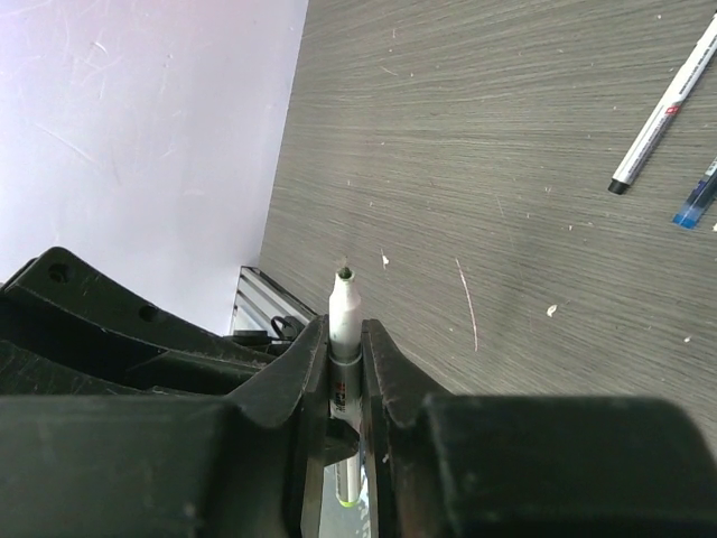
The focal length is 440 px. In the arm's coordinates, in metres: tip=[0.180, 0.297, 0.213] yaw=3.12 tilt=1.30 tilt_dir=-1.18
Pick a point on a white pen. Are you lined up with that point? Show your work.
White pen: pixel (344, 302)
Spot straight below the gripper: (626, 342)
Error right in the picture ≈ 0.035 m, ignoring height (the point only appears left of the landing spot because of the viewpoint)
Error up in the picture ≈ 0.003 m
Picture right, in the arm's axes = (cos(yaw), sin(yaw)) = (cos(3.12), sin(3.12)) = (-1.000, 0.022)
Picture up, in the arm's axes = (-sin(yaw), cos(yaw)) = (-0.022, -1.000)
Move = error right * picture right + error up * picture up = 0.035 * (-1.000, 0.022) + 0.003 * (-0.022, -1.000) = (-0.035, -0.002) m
New position = tip + move = (0.180, 0.297) + (-0.035, -0.002) = (0.145, 0.295) m
Distance to move = sqrt((-0.035)^2 + (-0.002)^2) = 0.035 m
Lined up (within 0.02 m)? 0.035 >= 0.02, so no
